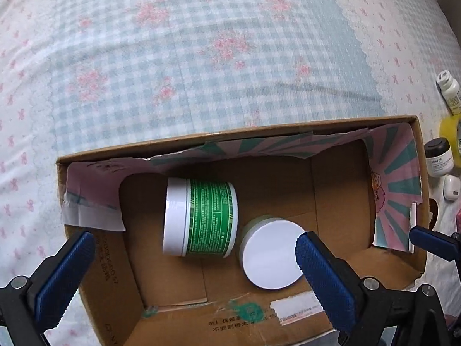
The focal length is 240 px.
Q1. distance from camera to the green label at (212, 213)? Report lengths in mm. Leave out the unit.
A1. 177

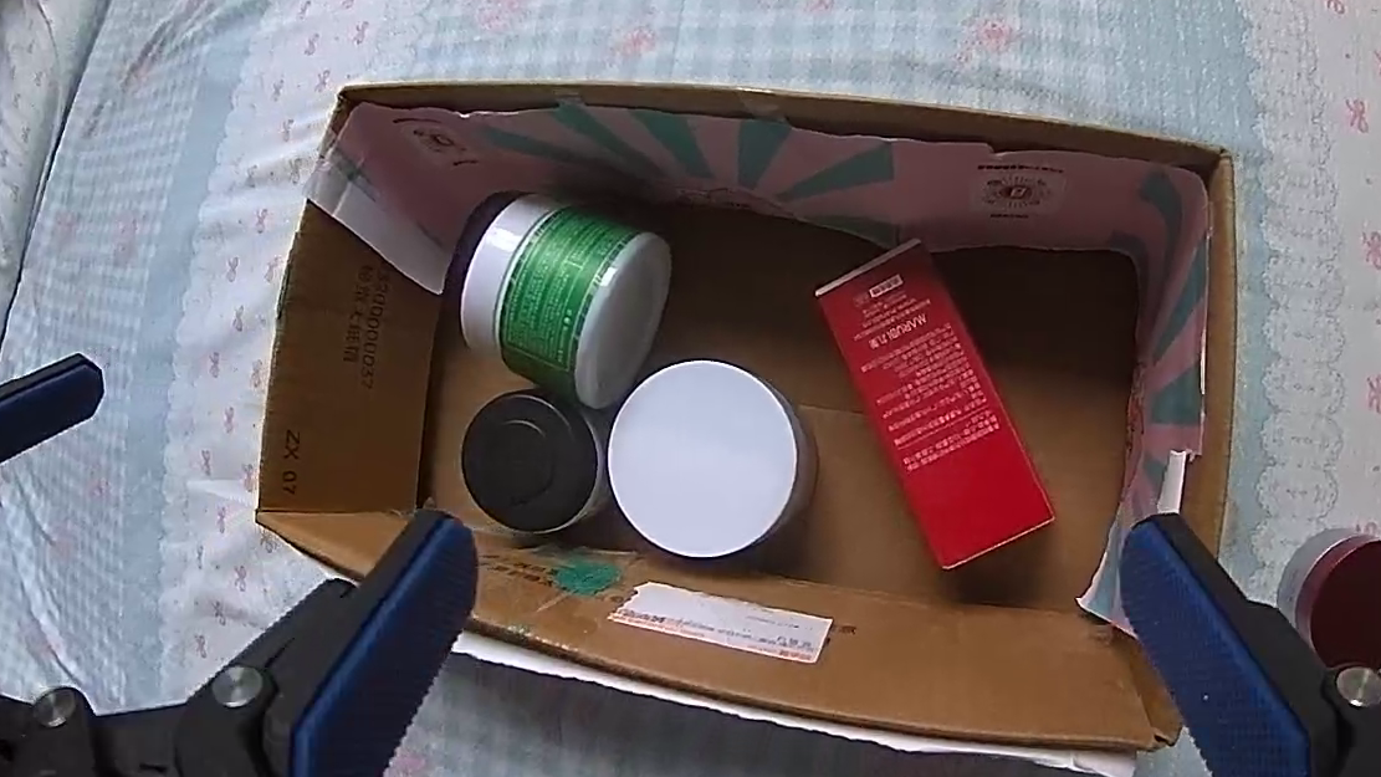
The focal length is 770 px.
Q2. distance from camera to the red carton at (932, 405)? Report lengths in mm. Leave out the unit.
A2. 246

